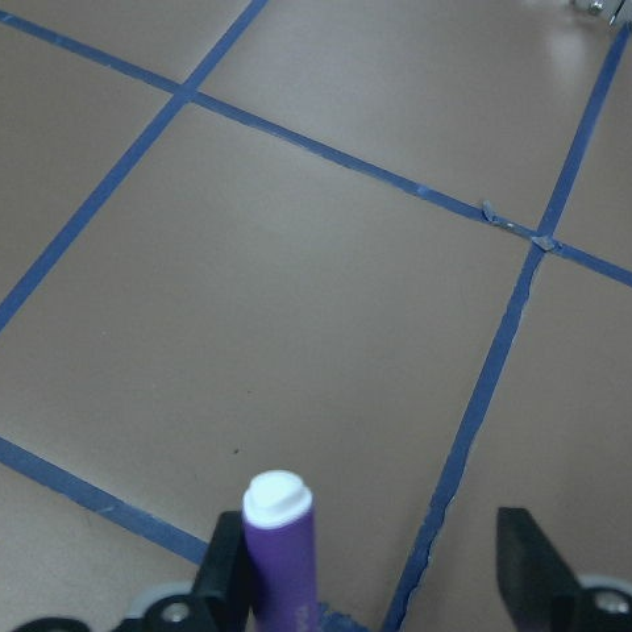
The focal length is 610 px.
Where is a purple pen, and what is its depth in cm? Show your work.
Pixel: (278, 499)
Endpoints: (249, 552), (314, 550)
Apparent size = sqrt((314 - 249)^2 + (552 - 550)^2) = 65 px
Actual size ≈ 1.6 cm
Depth = focal length * actual size / apparent size = 610 * 1.6 / 65 = 15.0 cm
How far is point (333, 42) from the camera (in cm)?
42.9
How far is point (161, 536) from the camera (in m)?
0.280
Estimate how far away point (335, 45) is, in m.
0.427
